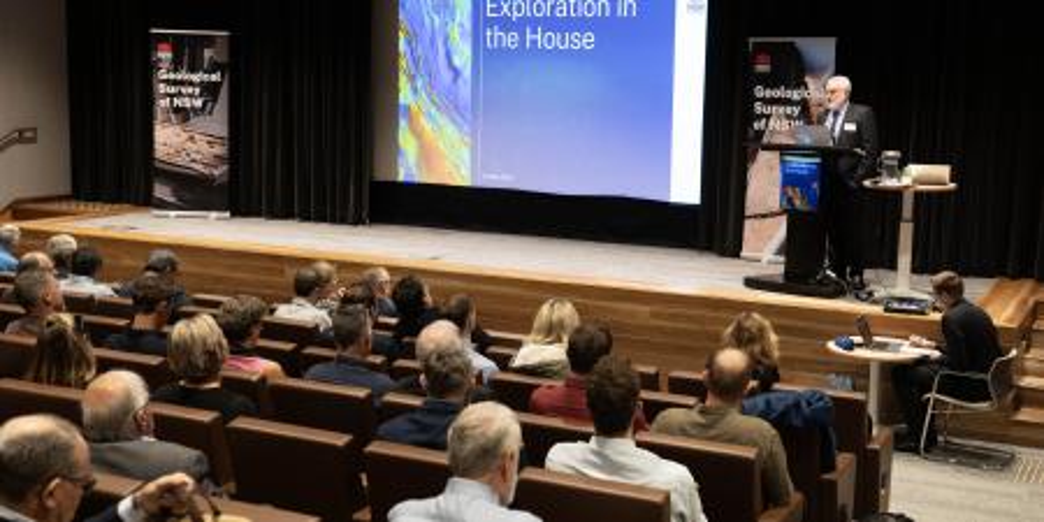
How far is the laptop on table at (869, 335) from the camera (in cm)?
681.4
